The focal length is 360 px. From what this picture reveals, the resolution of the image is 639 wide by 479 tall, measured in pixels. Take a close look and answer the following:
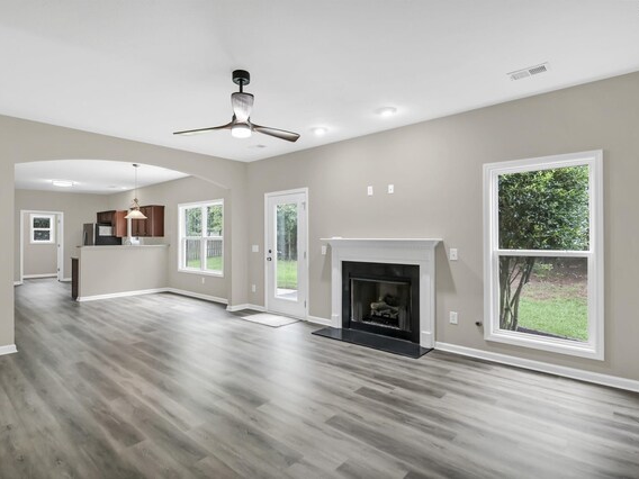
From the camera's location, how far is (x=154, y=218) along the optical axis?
8.75 metres

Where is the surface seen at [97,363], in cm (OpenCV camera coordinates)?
(-236, 132, 371)

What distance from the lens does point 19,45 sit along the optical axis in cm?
256

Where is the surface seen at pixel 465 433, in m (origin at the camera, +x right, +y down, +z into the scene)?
(0.98, 1.31, 2.48)

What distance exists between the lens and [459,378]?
3437mm

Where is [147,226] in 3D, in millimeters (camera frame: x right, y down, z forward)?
(-4309, -323, 8831)

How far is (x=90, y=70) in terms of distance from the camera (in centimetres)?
297

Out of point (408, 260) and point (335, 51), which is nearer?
point (335, 51)

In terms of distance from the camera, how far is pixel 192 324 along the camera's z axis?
5.45 meters

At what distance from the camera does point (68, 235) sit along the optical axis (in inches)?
419

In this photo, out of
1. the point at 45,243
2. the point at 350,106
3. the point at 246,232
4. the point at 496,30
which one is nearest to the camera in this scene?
the point at 496,30

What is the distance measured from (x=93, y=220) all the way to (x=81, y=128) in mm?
8019

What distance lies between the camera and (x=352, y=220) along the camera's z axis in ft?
16.8

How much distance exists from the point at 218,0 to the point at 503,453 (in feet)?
10.7

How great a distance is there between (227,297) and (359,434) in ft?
16.1

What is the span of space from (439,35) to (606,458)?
9.58ft

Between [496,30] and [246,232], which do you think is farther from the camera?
[246,232]

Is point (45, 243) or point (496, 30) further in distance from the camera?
point (45, 243)

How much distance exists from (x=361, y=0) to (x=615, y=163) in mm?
2709

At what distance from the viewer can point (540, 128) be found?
12.0 feet

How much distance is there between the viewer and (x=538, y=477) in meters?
2.04

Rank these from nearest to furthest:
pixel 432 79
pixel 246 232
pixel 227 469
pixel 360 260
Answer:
pixel 227 469, pixel 432 79, pixel 360 260, pixel 246 232

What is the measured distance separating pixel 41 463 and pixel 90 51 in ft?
9.27
